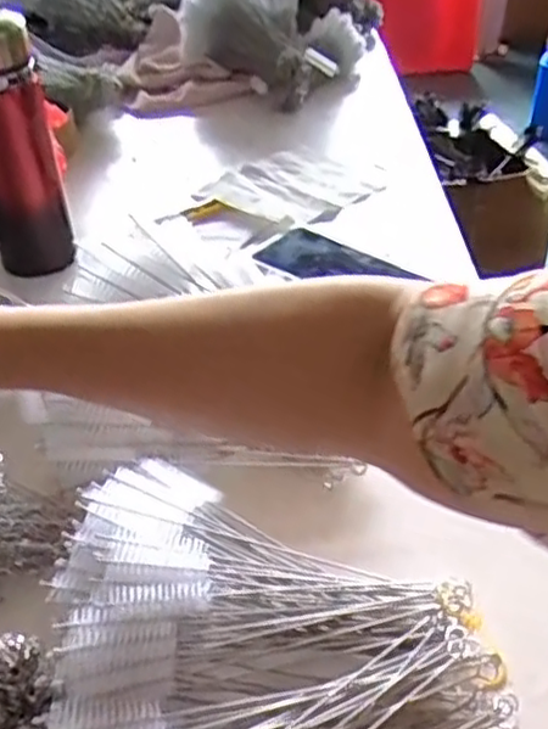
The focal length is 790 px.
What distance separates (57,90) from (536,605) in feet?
2.50

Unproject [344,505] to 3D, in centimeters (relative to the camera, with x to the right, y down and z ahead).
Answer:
(4.4, 8.8, 49.1)

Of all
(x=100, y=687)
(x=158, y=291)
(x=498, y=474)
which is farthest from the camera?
(x=158, y=291)

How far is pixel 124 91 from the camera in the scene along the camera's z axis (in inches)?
39.13

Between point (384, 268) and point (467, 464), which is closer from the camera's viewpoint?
point (467, 464)

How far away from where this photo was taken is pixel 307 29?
108.8cm

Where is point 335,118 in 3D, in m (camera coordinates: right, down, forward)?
(0.078, -0.311, 1.015)

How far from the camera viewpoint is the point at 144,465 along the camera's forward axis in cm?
47.8

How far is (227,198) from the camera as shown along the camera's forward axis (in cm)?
80.2

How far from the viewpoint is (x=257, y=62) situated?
0.99m

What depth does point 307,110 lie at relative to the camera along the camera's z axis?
999 mm

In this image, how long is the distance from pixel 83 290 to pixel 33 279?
0.21 m

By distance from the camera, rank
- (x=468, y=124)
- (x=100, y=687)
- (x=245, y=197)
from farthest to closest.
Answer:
1. (x=468, y=124)
2. (x=245, y=197)
3. (x=100, y=687)

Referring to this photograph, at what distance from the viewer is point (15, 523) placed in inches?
18.04

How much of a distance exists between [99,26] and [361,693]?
3.108ft

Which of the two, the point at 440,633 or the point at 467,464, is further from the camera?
the point at 440,633

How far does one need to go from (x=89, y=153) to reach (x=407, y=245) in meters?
0.40

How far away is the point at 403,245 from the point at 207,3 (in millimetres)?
427

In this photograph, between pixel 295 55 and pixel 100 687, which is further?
pixel 295 55

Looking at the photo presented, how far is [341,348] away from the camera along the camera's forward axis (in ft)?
1.07

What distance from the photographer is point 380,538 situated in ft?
1.56

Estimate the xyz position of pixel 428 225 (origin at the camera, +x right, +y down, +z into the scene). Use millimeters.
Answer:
(154, -139, 796)

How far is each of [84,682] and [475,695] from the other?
0.624 ft
